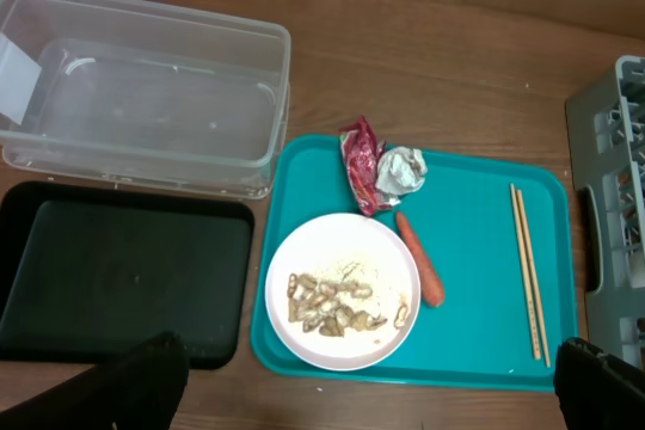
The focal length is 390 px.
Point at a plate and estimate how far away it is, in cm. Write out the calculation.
Location: (338, 237)
Edges: (342, 214), (342, 370)
Span in the image = 370 − 214 = 156 px
Actual span ≈ 18.6 cm
Distance from the camera = focal length × actual span ÷ span in the image = 390 × 18.6 ÷ 156 = 46.5 cm
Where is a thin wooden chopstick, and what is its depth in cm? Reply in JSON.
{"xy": [518, 228], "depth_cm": 54.8}
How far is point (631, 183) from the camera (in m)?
0.490
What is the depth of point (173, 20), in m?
0.458
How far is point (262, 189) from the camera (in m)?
0.498
